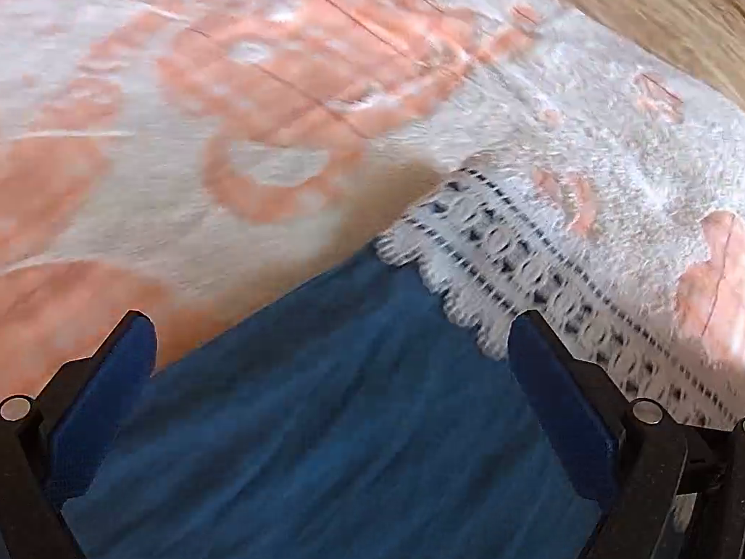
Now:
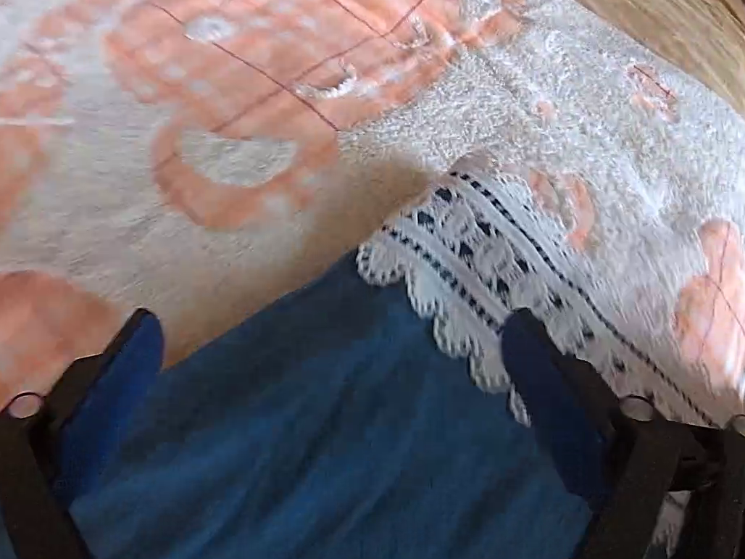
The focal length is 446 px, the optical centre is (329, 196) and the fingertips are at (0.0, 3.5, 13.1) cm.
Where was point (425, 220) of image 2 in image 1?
[437, 210]
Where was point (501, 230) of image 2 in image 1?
[504, 216]
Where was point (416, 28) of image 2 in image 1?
[434, 47]
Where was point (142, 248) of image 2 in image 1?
[194, 239]
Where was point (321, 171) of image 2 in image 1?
[349, 173]
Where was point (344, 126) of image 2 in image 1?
[370, 135]
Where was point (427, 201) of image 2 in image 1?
[439, 193]
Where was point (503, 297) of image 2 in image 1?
[507, 275]
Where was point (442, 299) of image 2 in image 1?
[452, 277]
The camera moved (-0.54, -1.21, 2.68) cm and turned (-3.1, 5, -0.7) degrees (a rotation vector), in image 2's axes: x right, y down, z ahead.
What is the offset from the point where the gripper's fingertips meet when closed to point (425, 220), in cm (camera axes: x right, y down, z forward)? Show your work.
Same point in image 1: (437, 210)
Lens distortion: small
Without the rotation = (437, 210) rotated by (3.1, -5, 0.7) degrees = (396, 187)
Disparity in y = 187 - 220 = -33 px
Pixels from centre = 187 - 196 = -9 px
Depth = (focal length * move down - pixels from centre * move ahead) / disparity = (446 * (-1.21) - (-9) * 2.68) / (-33) = (-539.66 - (-24.12)) / (-33) = -515.54 / (-33) = 15.6 cm
Right of the camera = (x - centre x) * depth / focal length = (425 - 329) * 15.6 / 446 = 3.4 cm
Down from the camera = (y - centre y) * depth / focal length = (220 - 196) * 15.6 / 446 = 0.8 cm
From the fingertips = (right, down, depth) - fingertips = (3.4, 0.8, 15.6) - (0.0, 3.5, 13.1) = (3.4, -2.7, 2.5) cm
Between the fingers? no
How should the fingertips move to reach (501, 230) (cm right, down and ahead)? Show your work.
Same point in image 1: (504, 216)
Lens distortion: small
Without the rotation = (504, 216) rotated by (3.1, -5, 0.7) degrees = (460, 193)
Disparity in x = 460 - 501 = -41 px
Pixels from centre = 460 - 329 = 131 px
Depth = (focal length * move right - pixels from centre * move ahead) / disparity = (446 * (-0.54) - 131 * 2.68) / (-41) = (-240.84 - 351.08) / (-41) = -591.92 / (-41) = 14.4 cm
Right of the camera: about 5.9 cm
Down from the camera: about 1.2 cm
From the fingertips = (right, down, depth) - fingertips = (5.9, 1.2, 14.4) - (0.0, 3.5, 13.1) = (5.9, -2.3, 1.3) cm
Between the fingers? no
